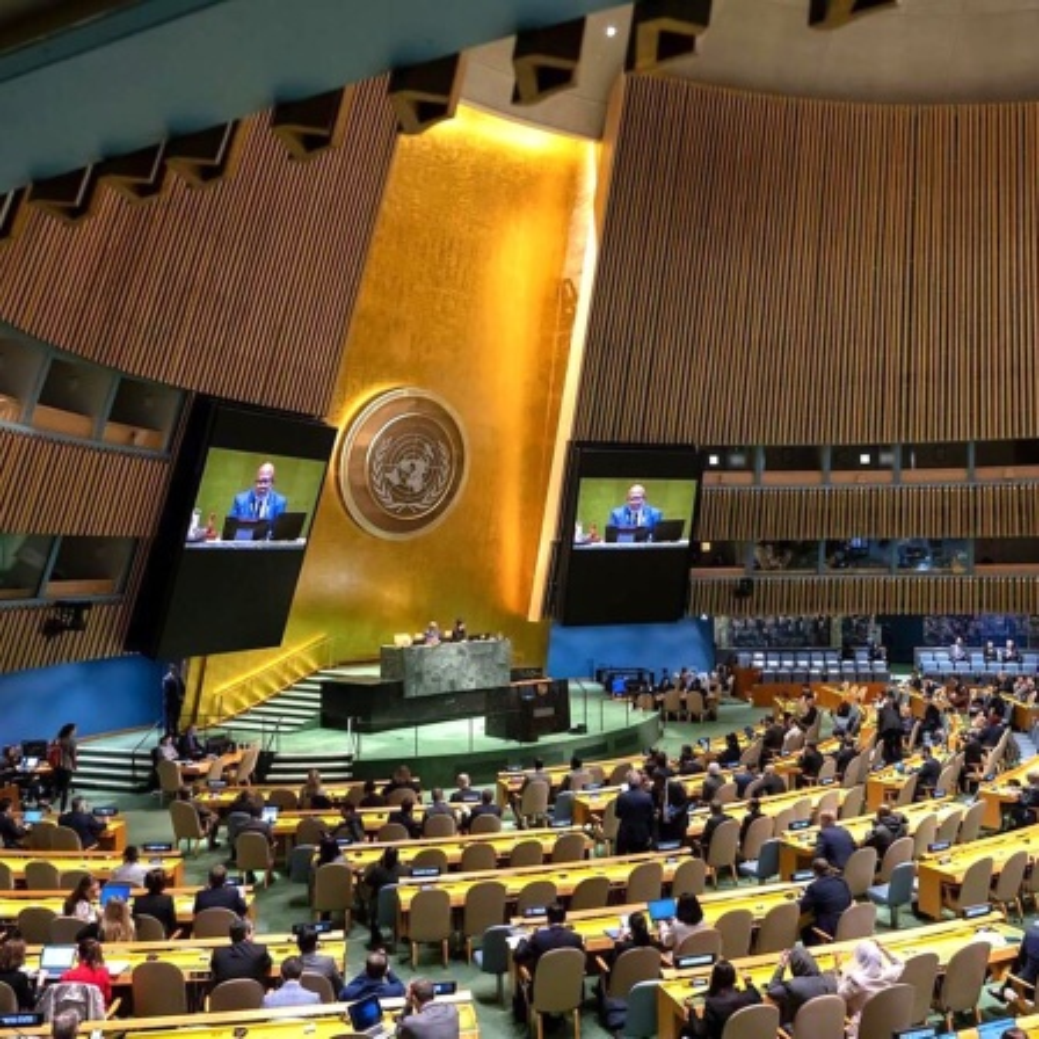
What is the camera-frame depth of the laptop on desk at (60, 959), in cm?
665.6
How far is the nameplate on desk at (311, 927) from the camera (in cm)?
747.7
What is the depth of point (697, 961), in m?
7.145
